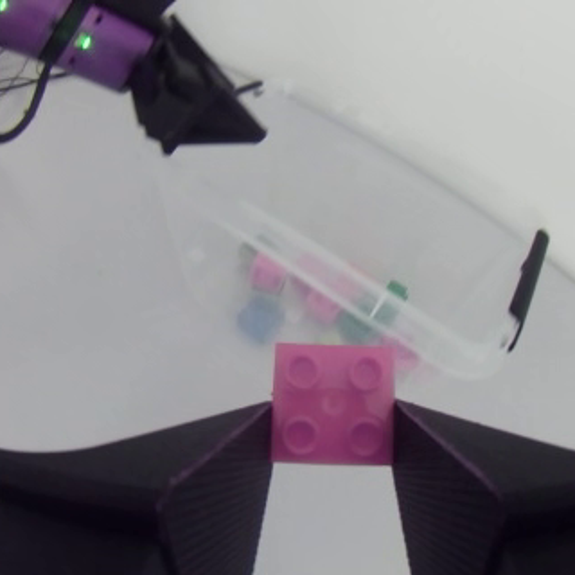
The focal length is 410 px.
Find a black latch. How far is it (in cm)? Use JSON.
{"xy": [523, 286], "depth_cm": 23.2}
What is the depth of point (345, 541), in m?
0.28
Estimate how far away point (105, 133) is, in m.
0.53
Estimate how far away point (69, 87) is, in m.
0.62
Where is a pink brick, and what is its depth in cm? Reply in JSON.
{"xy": [338, 399], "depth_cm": 10.0}
